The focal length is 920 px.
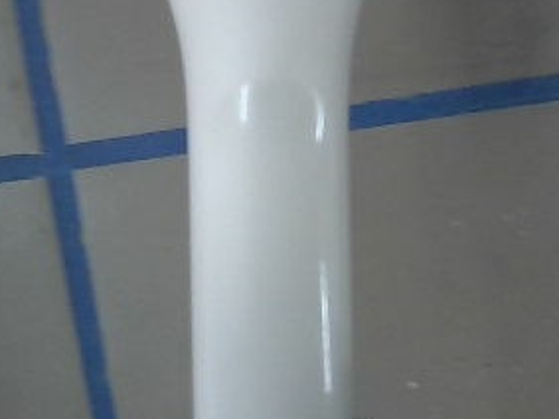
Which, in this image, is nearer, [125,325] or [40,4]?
[40,4]

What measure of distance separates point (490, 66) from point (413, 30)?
3.1 centimetres

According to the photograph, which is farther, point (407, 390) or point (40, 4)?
point (407, 390)

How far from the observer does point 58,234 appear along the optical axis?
1.094ft

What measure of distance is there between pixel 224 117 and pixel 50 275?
235 millimetres

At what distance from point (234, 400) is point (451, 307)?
9.71 inches

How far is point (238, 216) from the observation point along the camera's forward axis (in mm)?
122

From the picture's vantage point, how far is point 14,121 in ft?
1.036

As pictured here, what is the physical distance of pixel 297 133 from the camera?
12.1cm

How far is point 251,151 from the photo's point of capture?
120 millimetres

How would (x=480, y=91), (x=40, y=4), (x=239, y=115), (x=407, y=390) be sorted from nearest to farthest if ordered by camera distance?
(x=239, y=115), (x=40, y=4), (x=480, y=91), (x=407, y=390)

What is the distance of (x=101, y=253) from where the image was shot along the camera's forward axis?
0.338m

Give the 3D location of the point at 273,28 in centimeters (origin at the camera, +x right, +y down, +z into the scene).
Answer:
(-0.1, -2.3, 11.8)

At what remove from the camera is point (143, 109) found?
319 mm

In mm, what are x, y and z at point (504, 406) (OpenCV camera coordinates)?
(89, 78, 380)

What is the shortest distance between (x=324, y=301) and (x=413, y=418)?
26.8 centimetres

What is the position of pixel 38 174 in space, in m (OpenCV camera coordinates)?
(-0.087, -0.012, 0.324)

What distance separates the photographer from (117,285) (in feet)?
1.127

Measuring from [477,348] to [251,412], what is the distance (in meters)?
0.258

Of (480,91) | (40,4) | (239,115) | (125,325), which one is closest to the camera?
(239,115)

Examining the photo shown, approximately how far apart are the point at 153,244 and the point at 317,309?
0.728 feet

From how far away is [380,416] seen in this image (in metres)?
0.376

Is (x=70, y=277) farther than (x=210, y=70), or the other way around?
(x=70, y=277)
